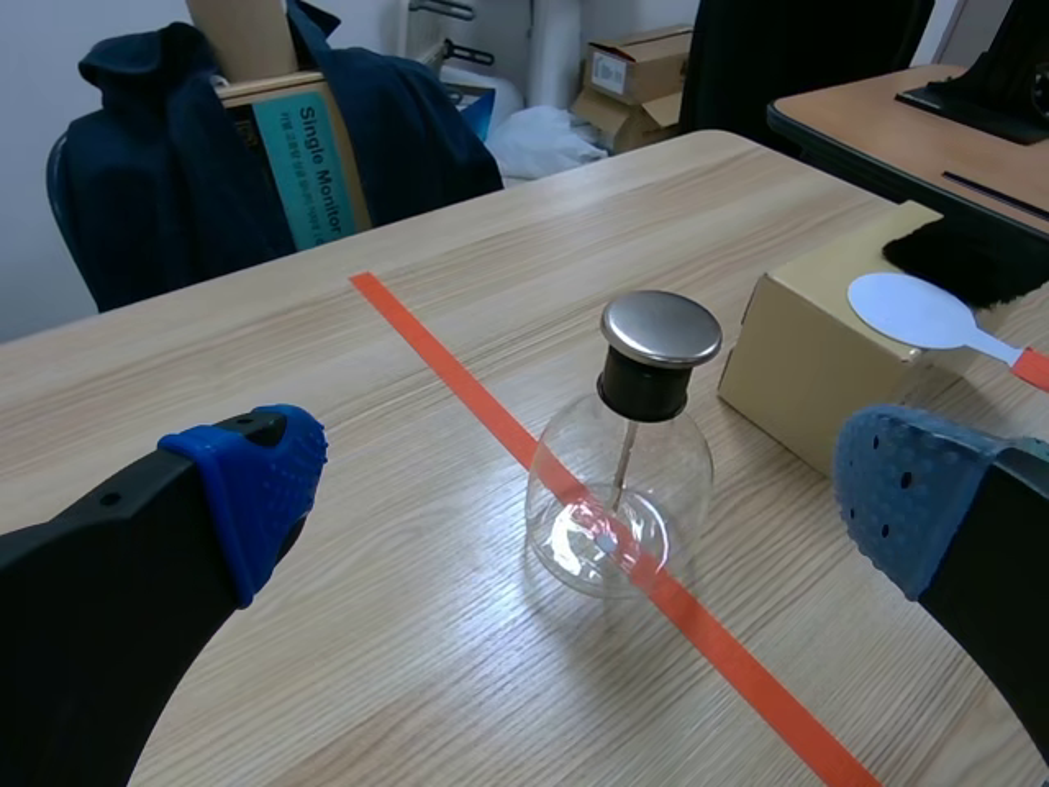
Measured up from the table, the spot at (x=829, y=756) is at 0.0 cm.
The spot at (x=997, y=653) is 23.5 cm above the table.
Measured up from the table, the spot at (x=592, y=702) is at 0.0 cm.
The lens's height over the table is 31.3 cm.
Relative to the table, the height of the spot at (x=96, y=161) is 5.6 cm.
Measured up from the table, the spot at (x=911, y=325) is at 10.3 cm.
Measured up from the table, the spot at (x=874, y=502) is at 23.4 cm.
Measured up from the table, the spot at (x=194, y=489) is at 24.5 cm.
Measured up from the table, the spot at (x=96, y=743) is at 23.7 cm.
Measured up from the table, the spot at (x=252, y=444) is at 24.2 cm.
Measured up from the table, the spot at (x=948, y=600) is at 23.4 cm.
